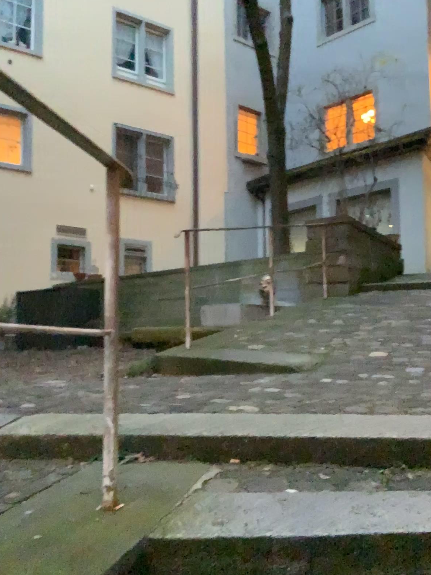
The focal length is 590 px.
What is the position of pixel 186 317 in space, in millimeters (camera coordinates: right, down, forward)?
(-192, 201, 3854)

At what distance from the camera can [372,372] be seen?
113 inches

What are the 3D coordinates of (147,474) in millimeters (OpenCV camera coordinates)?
(-201, 556, 1740)

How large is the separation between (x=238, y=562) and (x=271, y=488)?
341 mm

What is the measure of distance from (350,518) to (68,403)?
1.48 meters

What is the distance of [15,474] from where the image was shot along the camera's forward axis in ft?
5.68

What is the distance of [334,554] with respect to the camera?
131 centimetres

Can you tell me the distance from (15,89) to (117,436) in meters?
1.28

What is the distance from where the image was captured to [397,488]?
1.61 metres

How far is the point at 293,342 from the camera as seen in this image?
3.79m

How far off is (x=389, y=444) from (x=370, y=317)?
256 centimetres

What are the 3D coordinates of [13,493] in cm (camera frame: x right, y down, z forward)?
(-54, 55, 156)

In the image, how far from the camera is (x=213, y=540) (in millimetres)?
1292

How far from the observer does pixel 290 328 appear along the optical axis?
4.29m

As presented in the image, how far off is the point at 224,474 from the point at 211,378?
130 centimetres

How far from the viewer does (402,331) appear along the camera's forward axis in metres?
3.83

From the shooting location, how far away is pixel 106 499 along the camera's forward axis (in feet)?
4.88
